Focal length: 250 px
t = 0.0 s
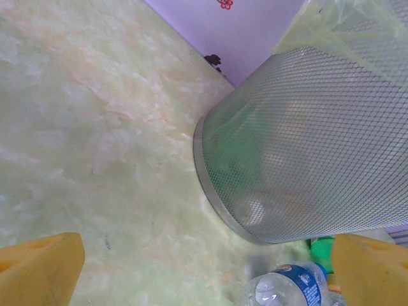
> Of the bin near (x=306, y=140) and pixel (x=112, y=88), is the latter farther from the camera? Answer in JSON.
{"answer": true}
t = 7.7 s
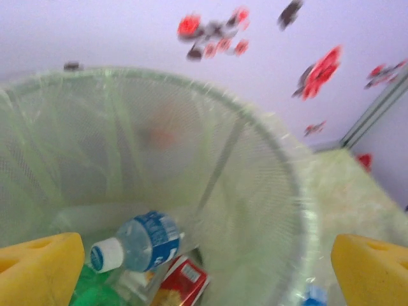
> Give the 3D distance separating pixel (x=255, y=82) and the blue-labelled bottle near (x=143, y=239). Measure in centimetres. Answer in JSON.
{"answer_cm": 33.6}
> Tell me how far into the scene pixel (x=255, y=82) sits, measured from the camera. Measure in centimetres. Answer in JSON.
{"answer_cm": 46.5}
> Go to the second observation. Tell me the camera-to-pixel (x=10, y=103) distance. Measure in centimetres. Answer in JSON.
{"answer_cm": 20.6}
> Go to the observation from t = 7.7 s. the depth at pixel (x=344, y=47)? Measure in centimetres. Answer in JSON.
{"answer_cm": 47.8}
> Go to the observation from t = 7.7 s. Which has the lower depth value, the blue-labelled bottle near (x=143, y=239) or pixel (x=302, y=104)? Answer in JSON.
{"answer": "blue-labelled bottle near (x=143, y=239)"}
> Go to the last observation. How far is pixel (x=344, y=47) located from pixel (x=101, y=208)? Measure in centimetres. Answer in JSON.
{"answer_cm": 51.6}
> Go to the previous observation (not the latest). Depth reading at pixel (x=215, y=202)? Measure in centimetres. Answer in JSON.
{"answer_cm": 29.1}
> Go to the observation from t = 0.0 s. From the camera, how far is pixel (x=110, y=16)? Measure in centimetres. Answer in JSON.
{"answer_cm": 32.0}
